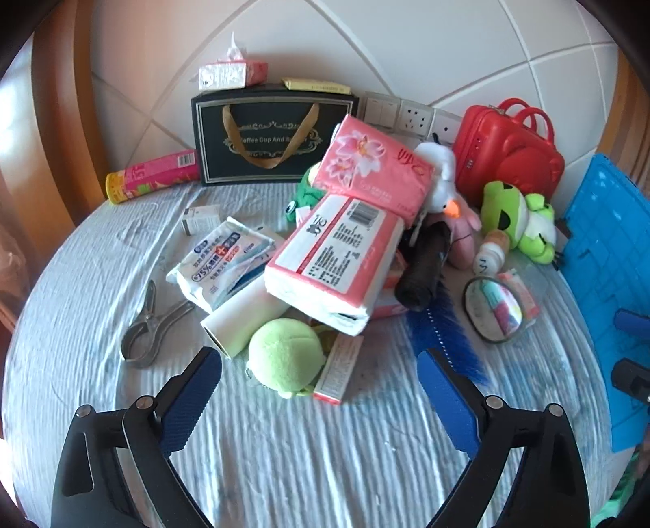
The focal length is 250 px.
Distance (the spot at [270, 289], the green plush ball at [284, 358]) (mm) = 60
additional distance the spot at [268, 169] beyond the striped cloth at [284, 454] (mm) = 242
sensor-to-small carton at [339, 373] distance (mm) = 221
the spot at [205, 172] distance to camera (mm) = 405
